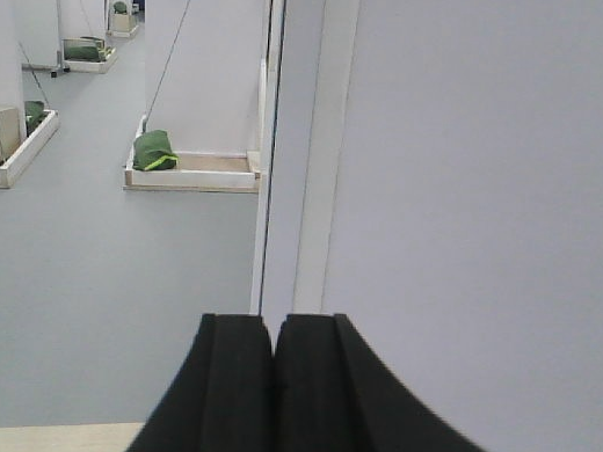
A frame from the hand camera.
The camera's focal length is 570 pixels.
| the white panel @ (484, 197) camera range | 57.7 centimetres |
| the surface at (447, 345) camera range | 64.9 centimetres |
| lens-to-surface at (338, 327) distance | 10.5 centimetres |
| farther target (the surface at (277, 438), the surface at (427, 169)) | The surface at (427, 169) |
